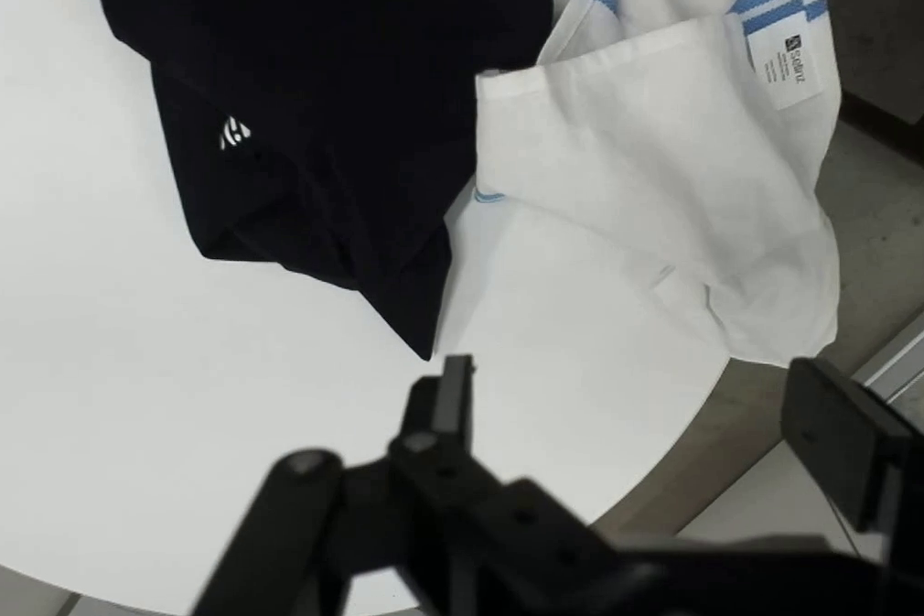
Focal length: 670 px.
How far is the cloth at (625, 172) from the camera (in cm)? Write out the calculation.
Real size ≈ 22.3 cm
Opposite edges: (477, 172), (817, 173)
Size in pixels = √((817 − 477)² + (173 − 172)²) = 340 px
Depth = focal length × real size ÷ size in pixels = 670 × 22.3 ÷ 340 = 43.9 cm
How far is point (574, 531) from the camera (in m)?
0.092
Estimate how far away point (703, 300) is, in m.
0.482
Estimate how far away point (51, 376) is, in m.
0.559
